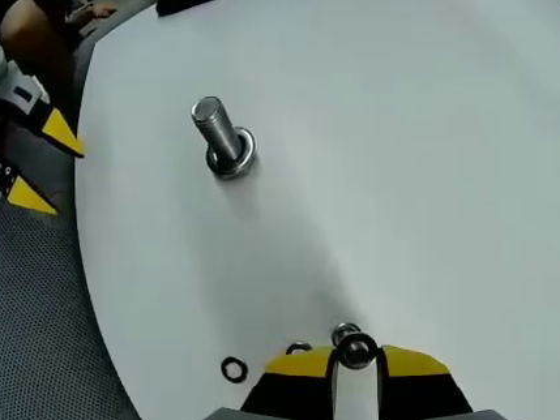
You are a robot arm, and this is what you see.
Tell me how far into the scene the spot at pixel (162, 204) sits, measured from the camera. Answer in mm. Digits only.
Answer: 209
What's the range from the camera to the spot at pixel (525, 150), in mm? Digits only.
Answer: 180
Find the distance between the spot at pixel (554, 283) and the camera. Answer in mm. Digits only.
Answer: 141
